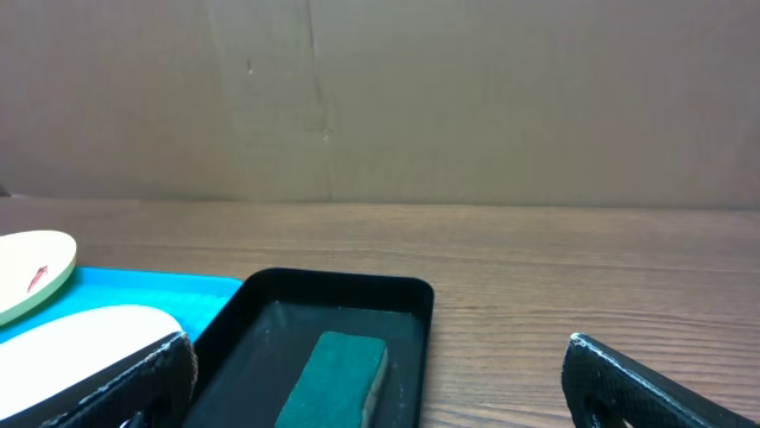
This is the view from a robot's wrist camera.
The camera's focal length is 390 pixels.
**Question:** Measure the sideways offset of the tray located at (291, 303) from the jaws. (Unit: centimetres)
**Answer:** Left 9.1 cm.

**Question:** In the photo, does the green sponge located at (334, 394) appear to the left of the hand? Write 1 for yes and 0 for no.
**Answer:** 1

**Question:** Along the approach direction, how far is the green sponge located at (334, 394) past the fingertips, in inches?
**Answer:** 4.7 in.

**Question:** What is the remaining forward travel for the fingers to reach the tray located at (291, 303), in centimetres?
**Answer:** 25.5 cm.

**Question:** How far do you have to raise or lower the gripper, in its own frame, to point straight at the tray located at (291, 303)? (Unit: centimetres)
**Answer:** Down 18.3 cm.

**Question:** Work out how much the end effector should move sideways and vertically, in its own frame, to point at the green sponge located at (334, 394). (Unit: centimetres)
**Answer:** Left 3.0 cm; down 15.5 cm.

